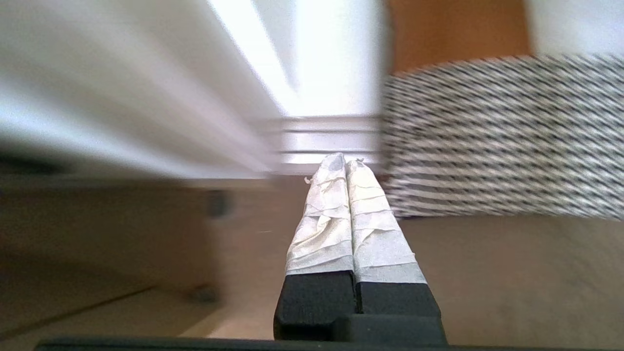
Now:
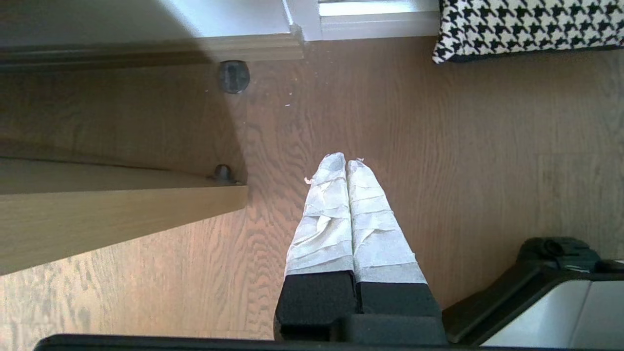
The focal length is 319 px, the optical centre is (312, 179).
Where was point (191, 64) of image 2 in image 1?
[183, 191]
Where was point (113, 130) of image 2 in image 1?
[111, 245]
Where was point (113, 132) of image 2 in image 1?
[111, 247]
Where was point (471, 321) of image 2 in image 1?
out of view
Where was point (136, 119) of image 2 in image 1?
[132, 237]
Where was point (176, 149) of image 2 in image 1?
[165, 265]
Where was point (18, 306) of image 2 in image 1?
out of view
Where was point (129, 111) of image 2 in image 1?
[127, 229]
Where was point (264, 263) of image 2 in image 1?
out of view
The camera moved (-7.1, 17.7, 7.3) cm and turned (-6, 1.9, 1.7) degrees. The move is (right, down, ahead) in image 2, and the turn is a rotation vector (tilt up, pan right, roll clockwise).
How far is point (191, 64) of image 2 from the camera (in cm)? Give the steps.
In image 1: (183, 191)
Lens distortion: small
Without the rotation = (183, 191) rotated by (6, -1.9, -1.7) degrees = (170, 162)
Shift in y = 162 − 64 = 98 px
Pixels from centre = 162 − 179 = -17 px
Depth = (focal length × move down − pixels from centre × move ahead) ÷ shift = (319 × 17.7 − (-17) × 7.3) ÷ 98 = (5646.3 − (-124.1)) ÷ 98 = 5770.4 ÷ 98 = 58.9 cm
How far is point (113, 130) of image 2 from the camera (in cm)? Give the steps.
In image 1: (111, 245)
Lens distortion: small
Without the rotation = (111, 245) rotated by (6, -1.9, -1.7) degrees = (101, 218)
Shift in y = 218 − 130 = 88 px
Pixels from centre = 218 − 179 = 39 px
Depth = (focal length × move down − pixels from centre × move ahead) ÷ shift = (319 × 17.7 − 39 × 7.3) ÷ 88 = (5646.3 − 284.7) ÷ 88 = 5361.6 ÷ 88 = 60.9 cm
